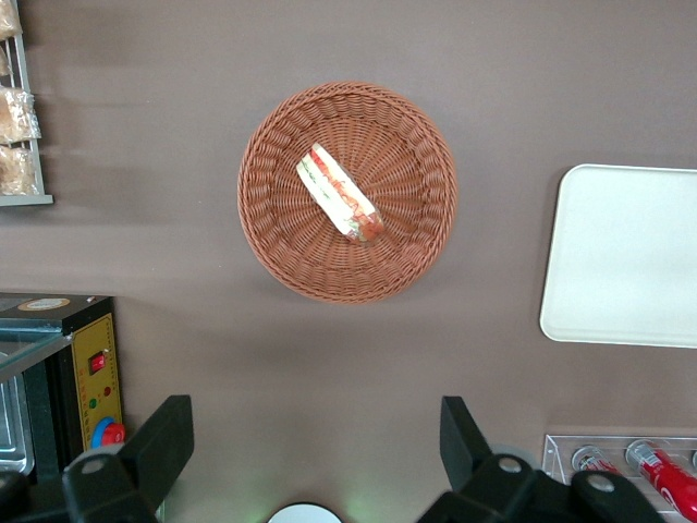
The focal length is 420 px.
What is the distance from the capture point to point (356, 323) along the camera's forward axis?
65.5 centimetres

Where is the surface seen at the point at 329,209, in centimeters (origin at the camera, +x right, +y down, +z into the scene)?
(-2.7, -7.0, 51.6)

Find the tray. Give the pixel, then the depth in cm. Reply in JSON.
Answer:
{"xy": [627, 255], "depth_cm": 62.2}

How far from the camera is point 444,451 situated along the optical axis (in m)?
0.140

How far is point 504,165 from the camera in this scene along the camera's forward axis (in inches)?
23.66

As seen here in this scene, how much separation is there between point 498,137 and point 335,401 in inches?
18.54

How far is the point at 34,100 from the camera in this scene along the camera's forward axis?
59.6 cm

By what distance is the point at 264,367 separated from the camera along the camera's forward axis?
0.674 metres

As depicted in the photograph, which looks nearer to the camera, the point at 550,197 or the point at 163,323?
the point at 550,197

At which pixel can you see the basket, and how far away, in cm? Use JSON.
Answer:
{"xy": [403, 163], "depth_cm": 59.6}

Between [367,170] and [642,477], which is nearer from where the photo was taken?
[367,170]

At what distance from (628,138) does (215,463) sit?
81.4cm

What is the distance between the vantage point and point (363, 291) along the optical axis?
0.599 metres

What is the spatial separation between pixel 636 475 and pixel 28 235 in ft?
3.359

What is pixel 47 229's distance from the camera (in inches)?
24.98

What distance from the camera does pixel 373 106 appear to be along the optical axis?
557 mm

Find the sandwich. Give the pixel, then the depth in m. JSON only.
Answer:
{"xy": [339, 196], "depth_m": 0.515}

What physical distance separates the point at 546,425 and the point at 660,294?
26.8 centimetres

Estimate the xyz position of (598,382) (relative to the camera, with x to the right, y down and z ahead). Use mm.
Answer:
(392, 184, 666)

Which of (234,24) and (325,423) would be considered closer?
(234,24)
